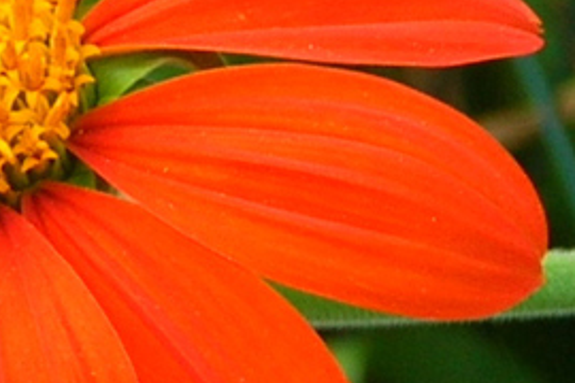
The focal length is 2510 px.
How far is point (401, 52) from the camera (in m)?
0.14
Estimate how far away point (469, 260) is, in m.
0.14
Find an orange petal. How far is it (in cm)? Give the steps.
Location: (329, 184)
Endpoints: (86, 115), (541, 247)
Apparent size = sqrt((541 - 86)^2 + (247 - 115)^2) = 474 px
Physical size: about 2.6 cm
Distance from the camera = focal length * physical size / apparent size = 2510 * 2.6 / 474 = 13.8 cm
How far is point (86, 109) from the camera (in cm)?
15.4
